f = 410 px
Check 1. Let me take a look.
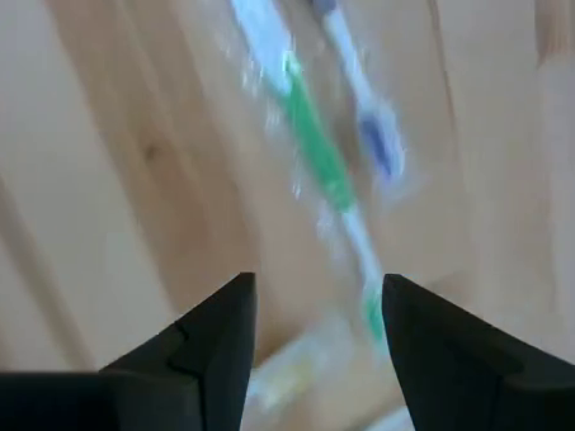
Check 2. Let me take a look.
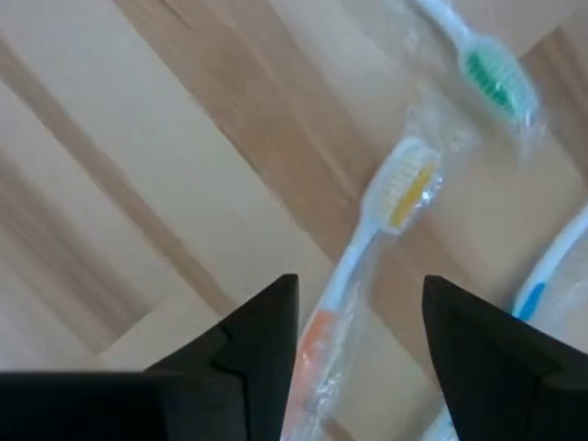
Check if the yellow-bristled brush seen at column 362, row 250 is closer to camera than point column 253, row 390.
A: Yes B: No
B: No
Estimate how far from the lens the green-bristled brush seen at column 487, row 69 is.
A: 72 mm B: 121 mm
B: 121 mm
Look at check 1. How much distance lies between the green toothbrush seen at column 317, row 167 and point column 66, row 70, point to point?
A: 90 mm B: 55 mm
A: 90 mm
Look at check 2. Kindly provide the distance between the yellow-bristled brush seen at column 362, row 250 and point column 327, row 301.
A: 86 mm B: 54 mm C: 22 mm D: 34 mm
C: 22 mm
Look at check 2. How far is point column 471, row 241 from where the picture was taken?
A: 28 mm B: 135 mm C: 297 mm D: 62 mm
B: 135 mm
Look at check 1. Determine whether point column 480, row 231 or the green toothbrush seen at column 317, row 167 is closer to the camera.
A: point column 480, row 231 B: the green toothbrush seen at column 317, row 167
B: the green toothbrush seen at column 317, row 167
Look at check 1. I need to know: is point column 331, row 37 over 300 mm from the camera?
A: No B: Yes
A: No
